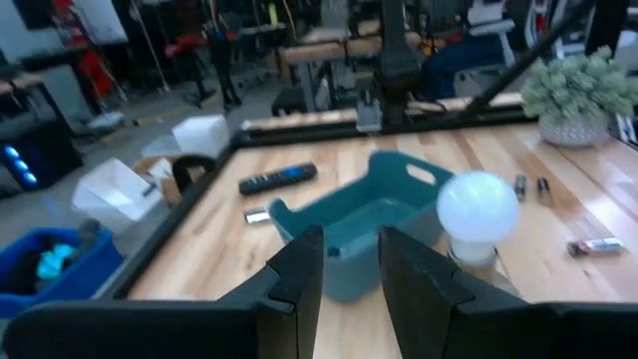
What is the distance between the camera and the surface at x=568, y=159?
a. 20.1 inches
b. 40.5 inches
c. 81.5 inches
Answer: a
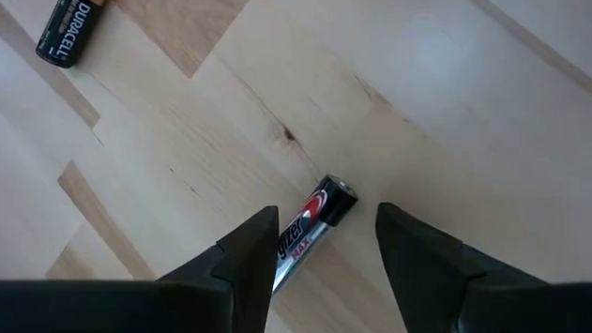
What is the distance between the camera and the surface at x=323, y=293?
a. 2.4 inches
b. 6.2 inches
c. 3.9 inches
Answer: c
